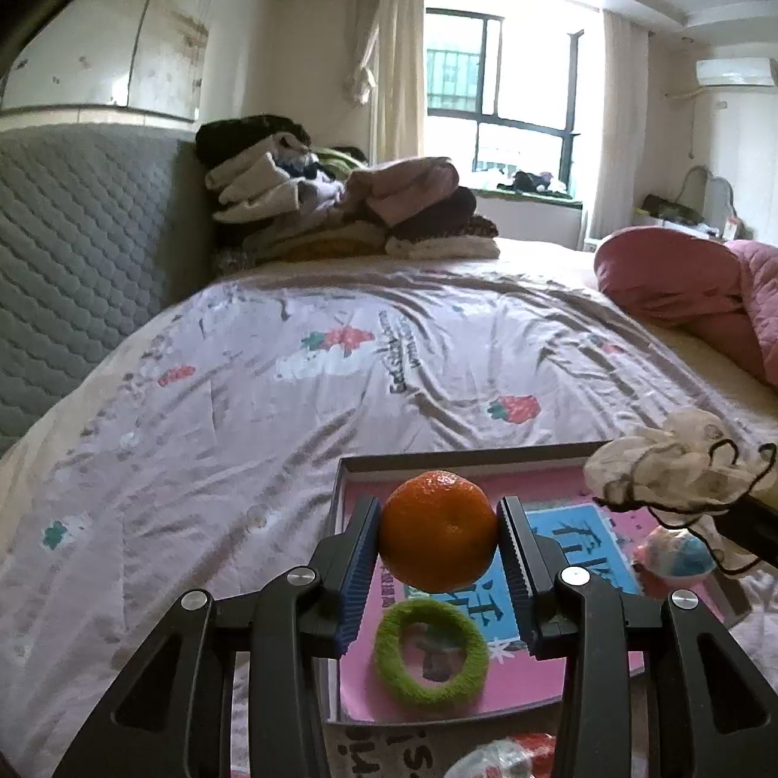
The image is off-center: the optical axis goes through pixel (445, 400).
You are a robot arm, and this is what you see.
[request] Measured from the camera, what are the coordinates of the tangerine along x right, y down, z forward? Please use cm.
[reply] [-0.1, 3.3, 10.4]
